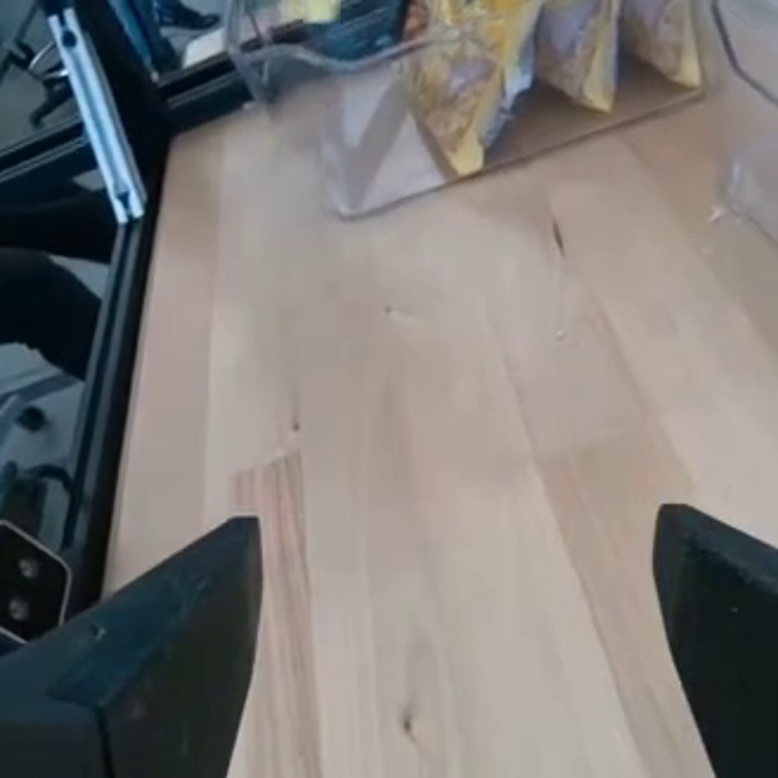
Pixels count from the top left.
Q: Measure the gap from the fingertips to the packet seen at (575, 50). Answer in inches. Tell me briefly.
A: 14.4 inches in a straight line.
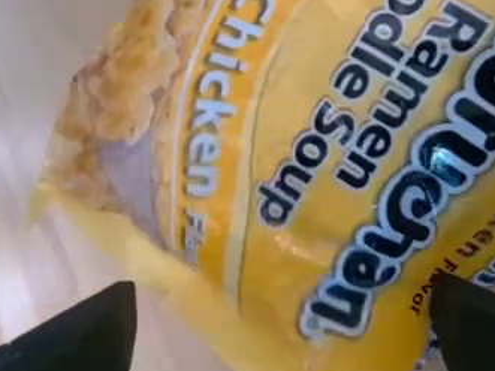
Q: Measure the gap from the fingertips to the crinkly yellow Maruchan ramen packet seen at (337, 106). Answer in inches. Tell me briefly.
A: 1.7 inches in a straight line.
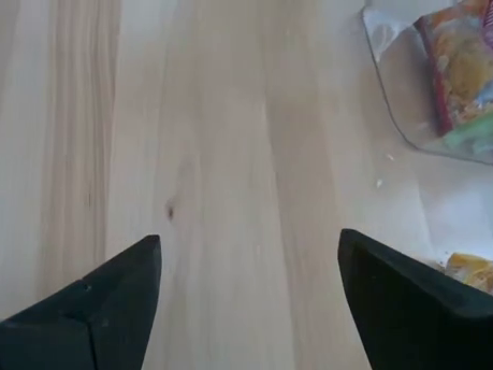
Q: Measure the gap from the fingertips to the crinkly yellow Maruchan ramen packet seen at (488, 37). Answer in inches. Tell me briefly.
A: 12.2 inches in a straight line.
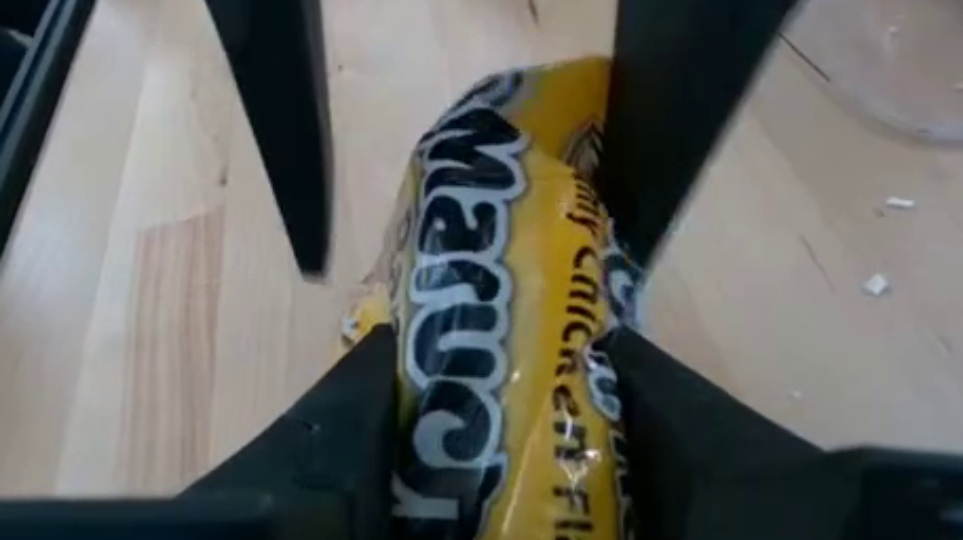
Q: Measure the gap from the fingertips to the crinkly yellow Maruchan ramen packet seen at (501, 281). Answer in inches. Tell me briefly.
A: 1.2 inches in a straight line.
